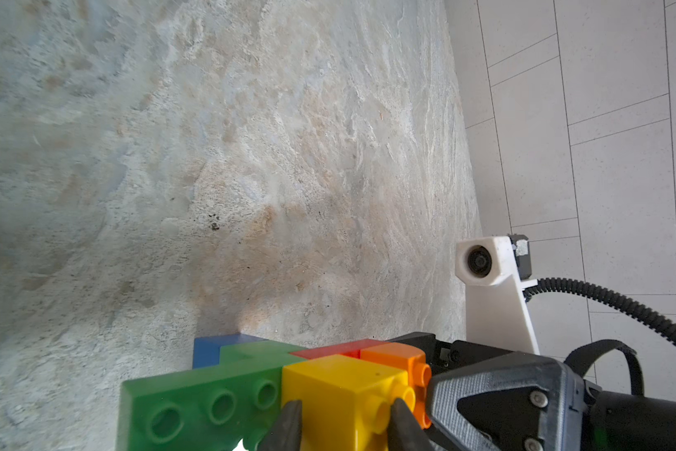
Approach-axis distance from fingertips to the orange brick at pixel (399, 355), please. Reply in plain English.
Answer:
The orange brick at pixel (399, 355) is 0.9 inches ahead.
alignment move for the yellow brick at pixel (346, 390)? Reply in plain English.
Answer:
Move 0.0 inches right and 0.8 inches up to align with the yellow brick at pixel (346, 390).
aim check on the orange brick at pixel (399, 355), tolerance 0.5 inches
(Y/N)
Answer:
N
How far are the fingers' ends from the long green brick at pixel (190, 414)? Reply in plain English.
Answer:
About 1.9 inches straight-line.
